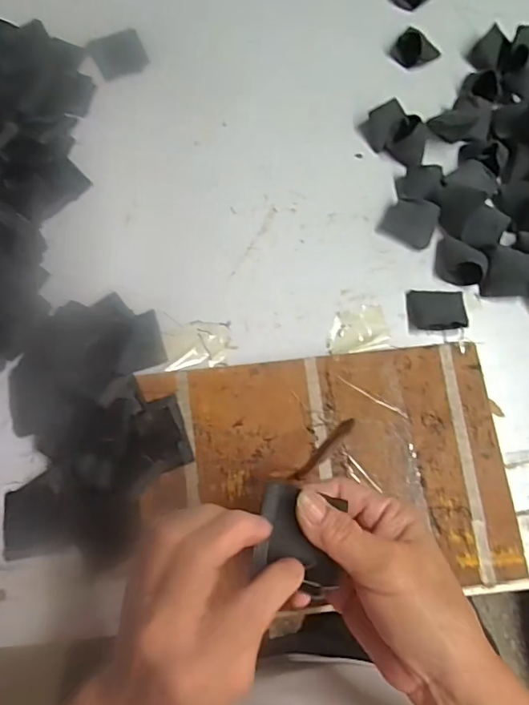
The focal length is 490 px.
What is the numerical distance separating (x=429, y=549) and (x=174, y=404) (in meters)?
0.21

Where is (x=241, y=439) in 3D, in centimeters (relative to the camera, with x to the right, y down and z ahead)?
(-1.7, 6.6, 37.4)

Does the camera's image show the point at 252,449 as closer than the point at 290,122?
Yes

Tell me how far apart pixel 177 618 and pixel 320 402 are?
204 millimetres

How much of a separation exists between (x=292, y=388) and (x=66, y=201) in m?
0.25

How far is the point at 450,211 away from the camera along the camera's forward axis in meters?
0.42

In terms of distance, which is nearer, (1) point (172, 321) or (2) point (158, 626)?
(2) point (158, 626)

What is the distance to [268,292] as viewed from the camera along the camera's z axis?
42.0cm

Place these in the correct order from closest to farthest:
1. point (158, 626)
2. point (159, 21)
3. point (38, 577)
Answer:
1. point (158, 626)
2. point (38, 577)
3. point (159, 21)

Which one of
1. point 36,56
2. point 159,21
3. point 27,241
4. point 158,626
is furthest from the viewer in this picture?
point 159,21

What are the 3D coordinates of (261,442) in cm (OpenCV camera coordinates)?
(-0.2, 6.8, 37.4)

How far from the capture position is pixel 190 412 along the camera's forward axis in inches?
14.90

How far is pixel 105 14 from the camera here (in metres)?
0.51

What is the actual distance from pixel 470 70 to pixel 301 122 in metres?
0.18

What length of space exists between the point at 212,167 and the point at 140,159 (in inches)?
2.60

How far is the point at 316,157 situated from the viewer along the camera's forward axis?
461 millimetres

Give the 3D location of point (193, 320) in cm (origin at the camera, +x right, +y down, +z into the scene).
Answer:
(-5.9, -2.6, 41.1)

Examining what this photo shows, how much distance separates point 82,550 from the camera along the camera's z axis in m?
0.36

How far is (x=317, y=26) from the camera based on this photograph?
50.3cm

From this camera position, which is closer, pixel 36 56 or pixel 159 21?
pixel 36 56

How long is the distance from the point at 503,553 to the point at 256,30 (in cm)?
52.3

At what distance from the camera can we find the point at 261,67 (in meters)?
0.49

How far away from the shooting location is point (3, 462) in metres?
0.38
